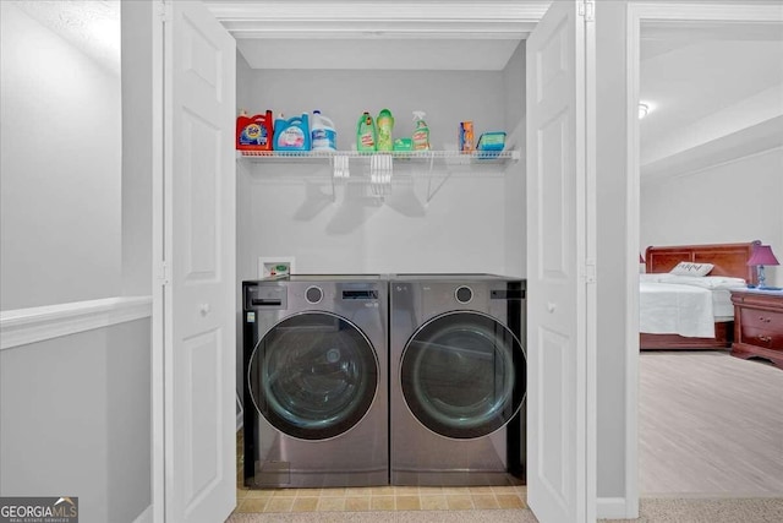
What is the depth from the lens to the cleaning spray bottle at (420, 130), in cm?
240.8
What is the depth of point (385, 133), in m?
2.383
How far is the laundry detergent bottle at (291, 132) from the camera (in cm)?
238.5
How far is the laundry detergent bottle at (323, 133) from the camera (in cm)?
239.1
